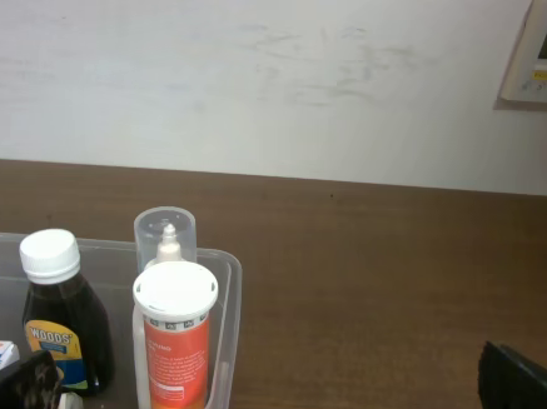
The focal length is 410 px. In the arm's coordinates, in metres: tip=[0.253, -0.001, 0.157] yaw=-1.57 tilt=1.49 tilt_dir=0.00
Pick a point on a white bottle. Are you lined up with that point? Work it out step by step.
White bottle: pixel (169, 249)
Going straight down, the gripper lands: below the picture
Offset right in the picture: about -0.038 m
Offset up in the picture: about 0.092 m
Picture right, in the arm's axes = (cos(yaw), sin(yaw)) = (cos(-1.57), sin(-1.57)) = (0.001, -1.000)
Picture up, in the arm's axes = (-sin(yaw), cos(yaw)) = (1.000, 0.001)
Move = offset right * picture right + offset up * picture up = -0.038 * (0.001, -1.000) + 0.092 * (1.000, 0.001) = (0.092, 0.038) m
Goal = tip + move = (0.253, -0.001) + (0.092, 0.038) = (0.345, 0.037) m
Distance to move = sqrt(0.092^2 + 0.038^2) = 0.100 m
Lined up (within 0.02 m)? 0.100 >= 0.02, so no
